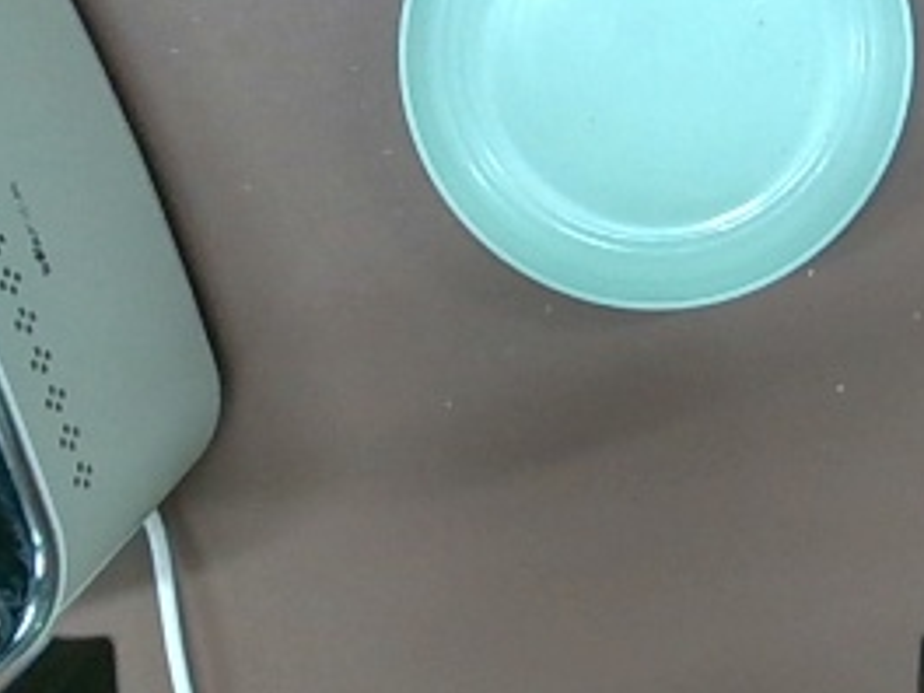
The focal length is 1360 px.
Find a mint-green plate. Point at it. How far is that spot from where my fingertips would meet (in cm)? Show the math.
Where the fingertips would meet: at (524, 664), depth ≈ 16.4 cm
Mint-green plate: at (656, 50), depth ≈ 54.3 cm
Ahead = object depth - fingertip depth = 54.3 - 16.4 = 37.9 cm
Right of the fingertips ≈ 2.9 cm
Down from the fingertips ≈ -10.2 cm
Total distance = √(ahead² + right² + down²) = √(37.9² + 2.9² + (-10.2)²) = 39.4 cm
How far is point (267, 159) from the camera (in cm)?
56.1
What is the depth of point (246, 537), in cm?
58.8
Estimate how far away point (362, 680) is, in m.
0.60
